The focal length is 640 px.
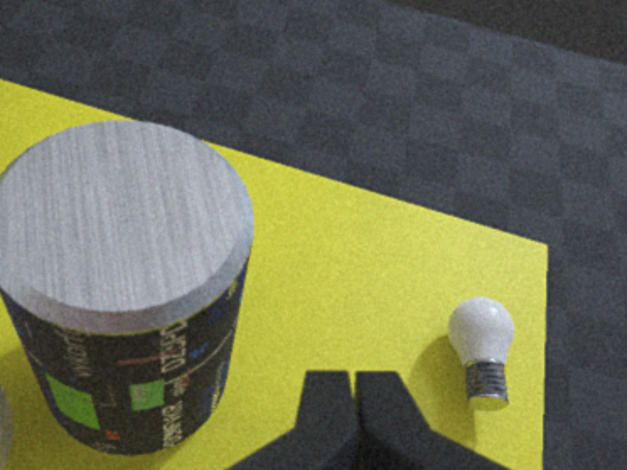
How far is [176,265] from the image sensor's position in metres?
0.165

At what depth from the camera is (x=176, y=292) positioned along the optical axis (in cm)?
16.0

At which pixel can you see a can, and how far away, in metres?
(122,277), 0.160 metres

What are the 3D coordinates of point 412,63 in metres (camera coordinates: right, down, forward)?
(0.063, -0.111, 0.417)

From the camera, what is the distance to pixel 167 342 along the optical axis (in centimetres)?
16.7

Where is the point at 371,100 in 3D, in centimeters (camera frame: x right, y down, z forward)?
(3.5, -8.1, 38.9)

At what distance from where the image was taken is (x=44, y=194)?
170 mm

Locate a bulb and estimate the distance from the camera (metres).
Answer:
[482, 351], 0.270 metres

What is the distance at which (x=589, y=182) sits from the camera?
1.248ft

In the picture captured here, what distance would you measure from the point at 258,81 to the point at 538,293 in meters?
0.197

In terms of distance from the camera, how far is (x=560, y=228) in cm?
35.5

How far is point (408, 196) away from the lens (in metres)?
0.348

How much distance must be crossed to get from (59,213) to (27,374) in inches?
4.46

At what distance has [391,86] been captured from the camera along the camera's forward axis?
1.311 ft
